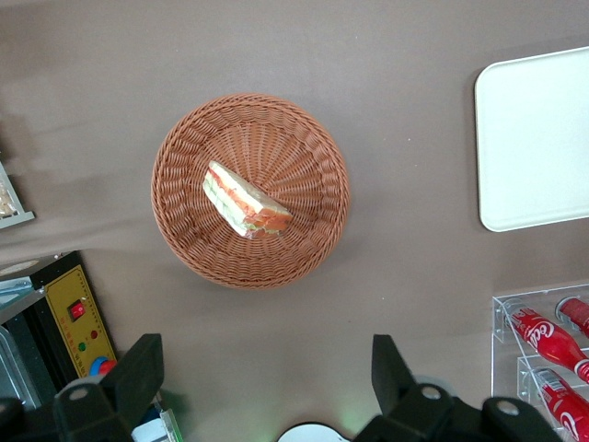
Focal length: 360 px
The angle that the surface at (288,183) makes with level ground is 1°.
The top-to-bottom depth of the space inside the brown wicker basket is 4.6 cm.
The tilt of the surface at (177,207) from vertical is 31°.
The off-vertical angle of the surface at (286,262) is 31°.
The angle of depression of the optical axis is 76°.
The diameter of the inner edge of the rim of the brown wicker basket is 27.4 cm.
